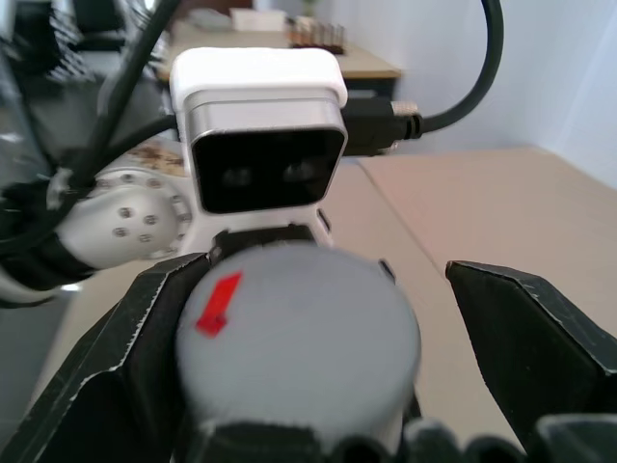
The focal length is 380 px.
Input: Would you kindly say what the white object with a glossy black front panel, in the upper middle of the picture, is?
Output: It looks like a camera or sensor module with a cable plugged into its side.
Input: From where this photo was taken, how far away is the red strip at pixel [217, 302]?
Output: 0.079 m
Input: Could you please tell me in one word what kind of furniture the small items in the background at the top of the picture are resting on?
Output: Table
Input: Which one's further back, the spot at pixel [512, 395] or the spot at pixel [177, 213]?
Output: The spot at pixel [177, 213]
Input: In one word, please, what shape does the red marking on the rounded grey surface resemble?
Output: Arrow
Input: Looking at this photo, what's the depth of the spot at pixel [128, 246]?
Output: 0.201 m
